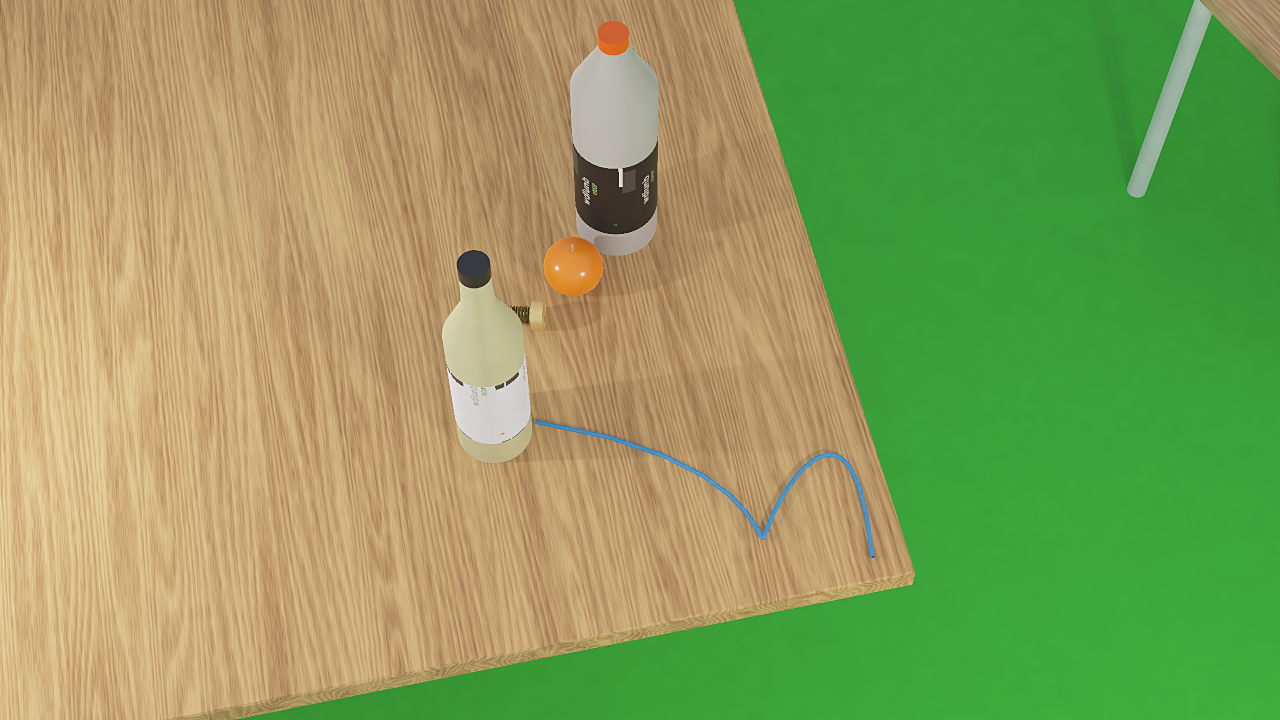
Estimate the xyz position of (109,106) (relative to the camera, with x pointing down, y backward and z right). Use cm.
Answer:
(-28.8, -219.1, -60.3)

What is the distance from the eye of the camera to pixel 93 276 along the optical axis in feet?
6.790

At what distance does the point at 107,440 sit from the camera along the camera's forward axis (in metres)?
1.965

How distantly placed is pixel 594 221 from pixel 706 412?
0.784ft

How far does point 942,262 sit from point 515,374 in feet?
3.862

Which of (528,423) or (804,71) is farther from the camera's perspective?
(804,71)

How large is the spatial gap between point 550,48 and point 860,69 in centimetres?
93.1

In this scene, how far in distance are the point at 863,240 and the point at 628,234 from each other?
35.01 inches

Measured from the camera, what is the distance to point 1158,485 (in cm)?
265.7

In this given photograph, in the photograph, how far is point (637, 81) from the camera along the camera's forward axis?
73.84 inches

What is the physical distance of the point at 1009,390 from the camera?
2.736 metres

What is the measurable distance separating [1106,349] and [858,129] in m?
0.521

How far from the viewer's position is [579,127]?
1922mm

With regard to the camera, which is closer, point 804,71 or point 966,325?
point 966,325

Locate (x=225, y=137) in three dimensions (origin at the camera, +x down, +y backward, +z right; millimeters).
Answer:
(-250, -2168, -466)

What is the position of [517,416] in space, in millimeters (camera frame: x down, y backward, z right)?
(55, -1894, -120)

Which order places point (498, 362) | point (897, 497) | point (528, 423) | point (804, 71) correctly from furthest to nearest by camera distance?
1. point (804, 71)
2. point (897, 497)
3. point (528, 423)
4. point (498, 362)

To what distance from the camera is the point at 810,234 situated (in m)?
2.878

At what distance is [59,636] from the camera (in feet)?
6.076

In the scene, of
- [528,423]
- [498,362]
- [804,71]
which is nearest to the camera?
[498,362]

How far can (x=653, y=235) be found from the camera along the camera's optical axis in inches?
82.56

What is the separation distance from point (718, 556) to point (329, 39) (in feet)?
2.610
